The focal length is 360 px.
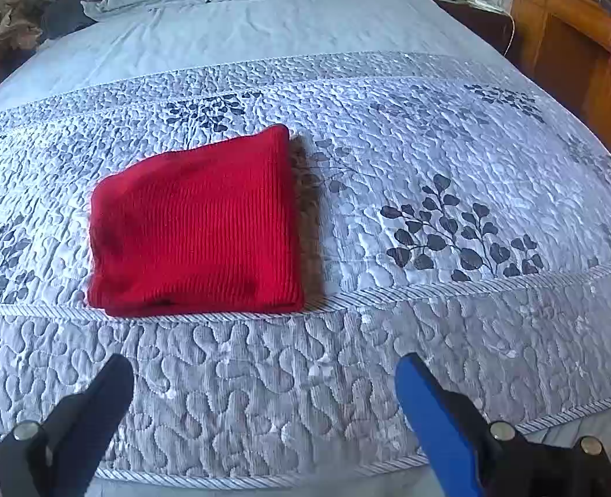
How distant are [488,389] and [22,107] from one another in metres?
1.111

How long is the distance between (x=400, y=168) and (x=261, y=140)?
18.7 centimetres

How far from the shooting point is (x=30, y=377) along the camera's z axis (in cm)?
25.6

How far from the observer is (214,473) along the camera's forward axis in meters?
0.230

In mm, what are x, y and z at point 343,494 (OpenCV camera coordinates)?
(35, 187, 226)

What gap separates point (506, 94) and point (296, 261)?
2.058 ft

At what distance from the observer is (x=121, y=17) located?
1092 mm

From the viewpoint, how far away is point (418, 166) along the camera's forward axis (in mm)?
448

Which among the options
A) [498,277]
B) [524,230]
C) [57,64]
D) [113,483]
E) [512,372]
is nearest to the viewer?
[113,483]

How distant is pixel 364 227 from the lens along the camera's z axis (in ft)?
1.243

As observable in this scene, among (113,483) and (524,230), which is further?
(524,230)

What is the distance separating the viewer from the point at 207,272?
318mm

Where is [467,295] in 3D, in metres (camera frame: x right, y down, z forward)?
(0.162, 0.044, 0.326)

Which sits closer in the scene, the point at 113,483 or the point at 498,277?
the point at 113,483

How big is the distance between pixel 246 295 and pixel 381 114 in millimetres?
392

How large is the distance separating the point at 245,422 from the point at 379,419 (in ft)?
0.353

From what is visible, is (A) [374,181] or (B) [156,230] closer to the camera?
(B) [156,230]

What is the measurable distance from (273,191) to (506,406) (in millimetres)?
306

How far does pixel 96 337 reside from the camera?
295 mm

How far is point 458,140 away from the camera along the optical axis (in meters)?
0.490

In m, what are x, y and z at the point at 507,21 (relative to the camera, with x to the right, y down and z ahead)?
(1.127, -1.221, 1.404)

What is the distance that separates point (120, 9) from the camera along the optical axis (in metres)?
1.089

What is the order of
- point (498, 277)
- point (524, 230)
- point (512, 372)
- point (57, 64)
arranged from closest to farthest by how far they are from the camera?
point (512, 372) → point (498, 277) → point (524, 230) → point (57, 64)
